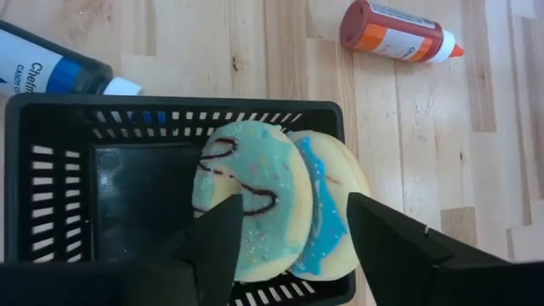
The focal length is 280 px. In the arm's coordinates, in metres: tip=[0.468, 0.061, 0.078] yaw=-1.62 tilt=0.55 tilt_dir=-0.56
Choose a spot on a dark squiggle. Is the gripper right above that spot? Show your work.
Dark squiggle: pixel (273, 200)
Where the gripper would land: (288, 202)
Offset right in the picture: about -0.006 m
Offset up in the picture: about 0.001 m
Picture right, in the arm's axes = (cos(yaw), sin(yaw)) = (cos(-1.62), sin(-1.62)) = (-0.049, -0.999)
Picture up, in the arm's axes = (-sin(yaw), cos(yaw)) = (0.999, -0.049)
Move = offset right * picture right + offset up * picture up = -0.006 * (-0.049, -0.999) + 0.001 * (0.999, -0.049) = (0.001, 0.006) m
Target = tip + move = (0.468, 0.061) + (0.001, 0.006) = (0.469, 0.067) m
Length of the move = sqrt(0.001^2 + 0.006^2) = 0.006 m
Lined up (within 0.02 m)? 0.006 < 0.02, so yes
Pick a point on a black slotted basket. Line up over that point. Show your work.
Black slotted basket: pixel (170, 110)
Where the gripper would land: (288, 202)
Offset right in the picture: about -0.053 m
Offset up in the picture: about 0.044 m
Picture right, in the arm's axes = (cos(yaw), sin(yaw)) = (cos(-1.62), sin(-1.62)) = (-0.049, -0.999)
Picture up, in the arm's axes = (-sin(yaw), cos(yaw)) = (0.999, -0.049)
Move = offset right * picture right + offset up * picture up = -0.053 * (-0.049, -0.999) + 0.044 * (0.999, -0.049) = (0.047, 0.051) m
Target = tip + move = (0.468, 0.061) + (0.047, 0.051) = (0.515, 0.112) m
Length of the move = sqrt(0.047^2 + 0.051^2) = 0.069 m
Lined up before moving (within 0.02 m)? 0.069 >= 0.02, so no
